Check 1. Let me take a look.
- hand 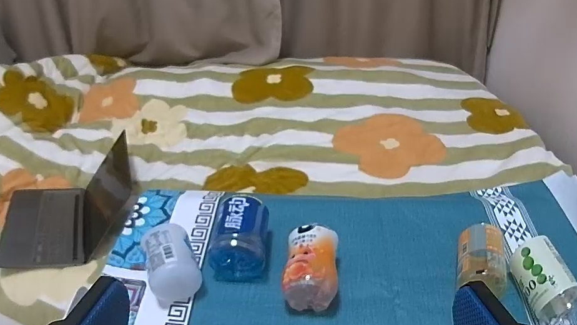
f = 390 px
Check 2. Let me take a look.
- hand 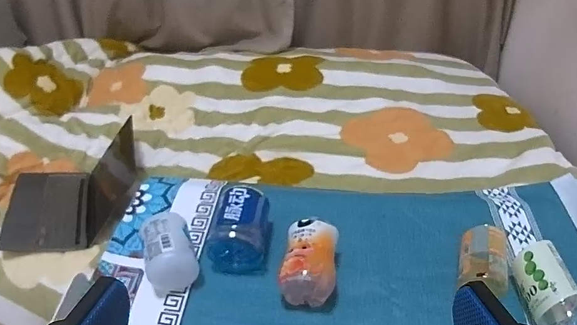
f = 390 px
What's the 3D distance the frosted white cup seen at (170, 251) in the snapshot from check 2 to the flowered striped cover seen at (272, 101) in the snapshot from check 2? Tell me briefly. Straight line: 30.0 inches.
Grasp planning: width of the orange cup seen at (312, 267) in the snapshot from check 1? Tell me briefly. Just about 2.1 inches.
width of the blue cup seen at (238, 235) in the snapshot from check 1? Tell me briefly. Close to 2.4 inches.
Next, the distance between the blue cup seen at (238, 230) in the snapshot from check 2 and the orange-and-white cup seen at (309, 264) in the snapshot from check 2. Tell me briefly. Around 3.4 inches, point to point.
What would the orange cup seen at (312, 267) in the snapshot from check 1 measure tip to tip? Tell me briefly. Maybe 3.7 inches.
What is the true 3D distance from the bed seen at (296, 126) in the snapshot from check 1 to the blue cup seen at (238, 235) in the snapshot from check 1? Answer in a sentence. The distance is about 25.8 inches.
